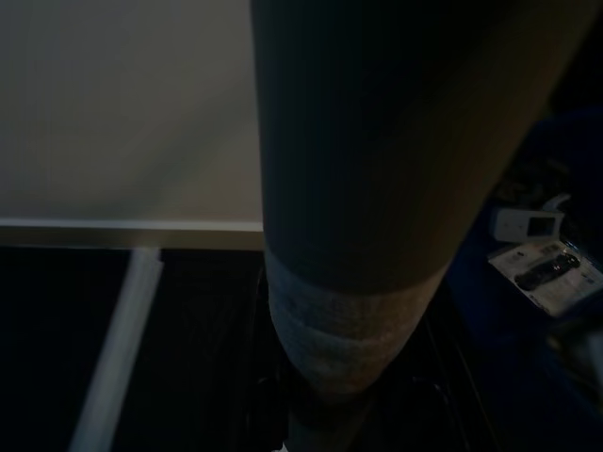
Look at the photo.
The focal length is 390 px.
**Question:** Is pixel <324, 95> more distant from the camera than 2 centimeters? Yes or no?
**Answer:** Yes.

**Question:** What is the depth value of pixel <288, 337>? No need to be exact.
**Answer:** 6 centimeters.

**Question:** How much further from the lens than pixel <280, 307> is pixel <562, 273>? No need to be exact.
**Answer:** 49 centimeters.

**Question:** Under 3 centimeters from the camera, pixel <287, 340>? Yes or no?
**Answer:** No.

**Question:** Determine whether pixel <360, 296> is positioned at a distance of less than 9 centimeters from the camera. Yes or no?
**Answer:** Yes.

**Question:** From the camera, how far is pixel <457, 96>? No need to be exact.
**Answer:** 4 centimeters.

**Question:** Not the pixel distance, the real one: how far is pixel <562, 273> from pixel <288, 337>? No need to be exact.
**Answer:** 62 centimeters.

